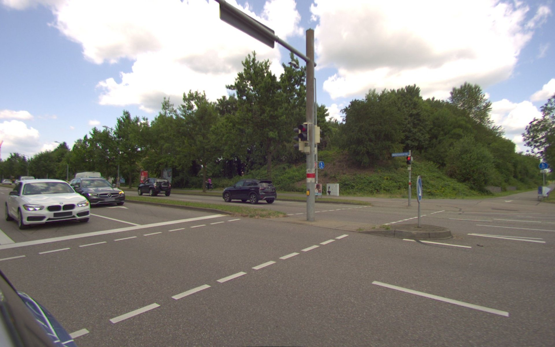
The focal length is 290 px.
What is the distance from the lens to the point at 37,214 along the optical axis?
8283 mm

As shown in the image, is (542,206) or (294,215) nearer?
(294,215)

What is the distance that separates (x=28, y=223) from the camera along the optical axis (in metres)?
8.29

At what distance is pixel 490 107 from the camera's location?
1723 inches

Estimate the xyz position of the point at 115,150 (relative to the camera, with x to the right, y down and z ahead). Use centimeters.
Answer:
(-2445, -332, 4465)

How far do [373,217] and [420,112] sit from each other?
3397cm

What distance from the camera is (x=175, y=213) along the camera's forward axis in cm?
1145

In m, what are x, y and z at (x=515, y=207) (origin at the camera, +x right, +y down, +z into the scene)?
(15.19, 2.15, 18.09)

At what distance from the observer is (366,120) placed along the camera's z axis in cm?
3274

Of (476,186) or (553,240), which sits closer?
(553,240)

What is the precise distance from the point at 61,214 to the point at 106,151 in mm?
50315

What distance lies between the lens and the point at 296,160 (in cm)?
3905

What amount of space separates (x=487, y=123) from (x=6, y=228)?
5466 cm

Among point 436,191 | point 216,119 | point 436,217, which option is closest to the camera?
point 436,217

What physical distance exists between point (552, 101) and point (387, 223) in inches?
1067

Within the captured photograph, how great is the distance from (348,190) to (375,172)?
4700 millimetres

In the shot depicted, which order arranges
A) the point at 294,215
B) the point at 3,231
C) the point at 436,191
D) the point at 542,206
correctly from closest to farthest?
1. the point at 3,231
2. the point at 294,215
3. the point at 542,206
4. the point at 436,191

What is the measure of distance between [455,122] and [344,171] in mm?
22500

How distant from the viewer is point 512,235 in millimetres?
7393

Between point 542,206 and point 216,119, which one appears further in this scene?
point 216,119

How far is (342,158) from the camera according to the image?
3620 centimetres

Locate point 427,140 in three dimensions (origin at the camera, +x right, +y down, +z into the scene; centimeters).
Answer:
(2163, -429, 4044)

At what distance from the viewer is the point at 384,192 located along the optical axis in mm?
27237
